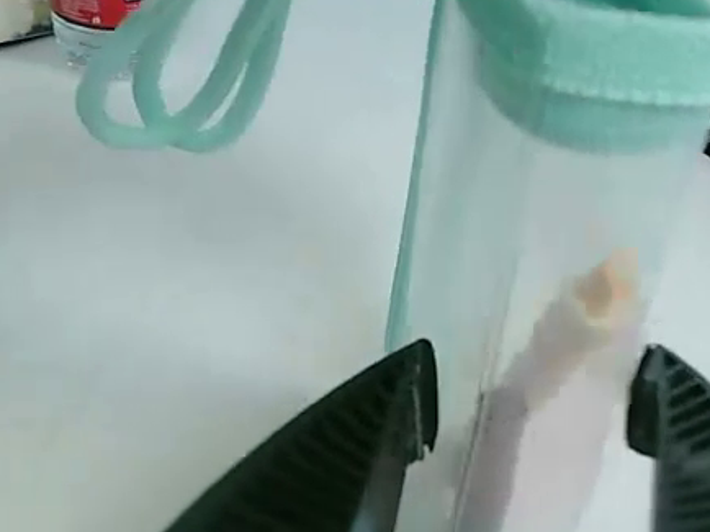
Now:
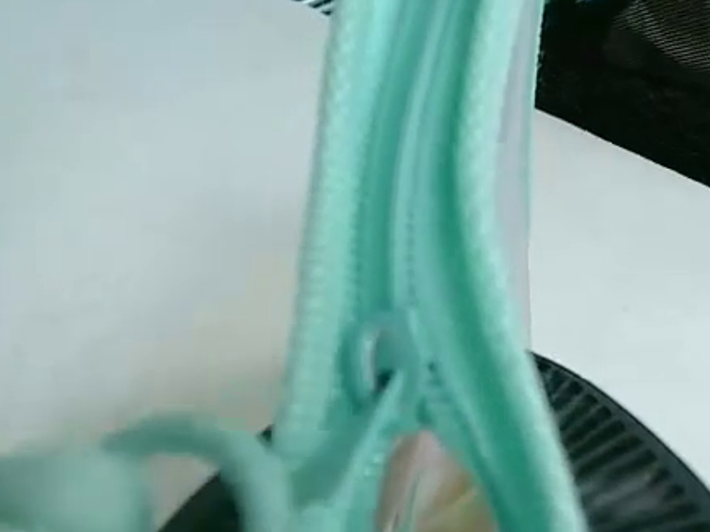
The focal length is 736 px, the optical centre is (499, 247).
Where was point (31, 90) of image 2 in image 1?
[380, 99]
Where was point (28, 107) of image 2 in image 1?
[377, 111]
